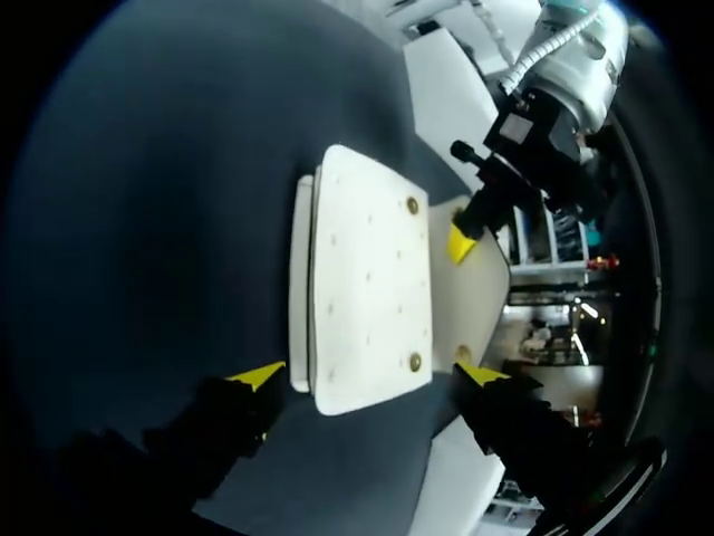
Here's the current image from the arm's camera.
The bag seen at column 368, row 280 or the spot at column 459, row 461: which one is nearer the camera?
the bag seen at column 368, row 280

Please tell me whether the spot at column 521, row 335 or the spot at column 267, row 288 is farther from the camera.
the spot at column 521, row 335

So is the spot at column 366, row 321 further from the camera than 8.6 cm, would you say? Return a boolean.
true

how far is the bag seen at column 368, row 280 from the spot at column 195, row 243 in real life
13.3 cm

What's farther from the viewpoint: the spot at column 480, row 207 or the spot at column 195, row 243?
the spot at column 480, row 207

If I'm looking through this camera, how far away is the spot at column 286, row 195?
19.4 cm

Calculate the distance from the spot at column 521, row 335 to the spot at column 267, row 288.
421.0 cm

